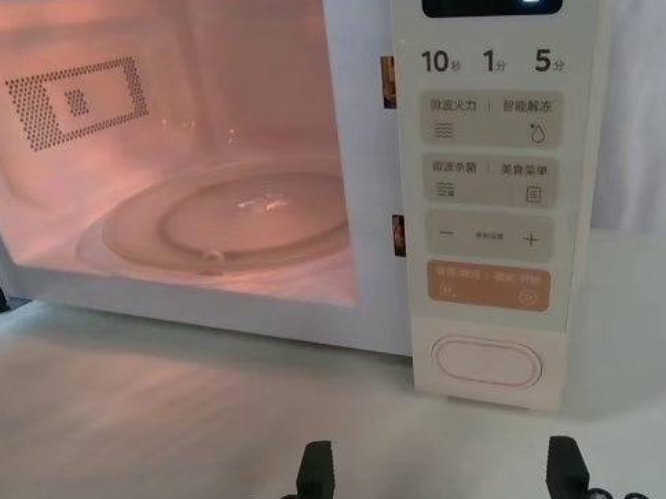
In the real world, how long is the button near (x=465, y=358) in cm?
5.6 centimeters
